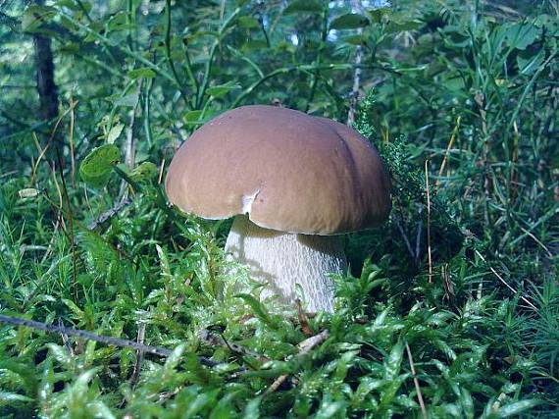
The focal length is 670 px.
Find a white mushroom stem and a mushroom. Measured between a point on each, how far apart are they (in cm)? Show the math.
White mushroom stem: at (288, 262), depth: about 35.5 cm
Mushroom: at (283, 193), depth: about 31.3 cm
Gap in the image plane: about 3.6 cm
Depth gap = 35.5 - 31.3 = 4.2 cm
Total distance = sqrt(gap in the image plane^2 + depth gap^2) = sqrt(3.6^2 + 4.2^2) = 5.5 cm
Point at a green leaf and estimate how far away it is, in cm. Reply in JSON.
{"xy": [99, 165], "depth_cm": 35.1}
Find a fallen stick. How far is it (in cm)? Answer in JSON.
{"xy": [302, 352], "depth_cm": 30.2}
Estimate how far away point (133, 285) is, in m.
0.361
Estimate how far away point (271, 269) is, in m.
0.354
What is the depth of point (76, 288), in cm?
36.2
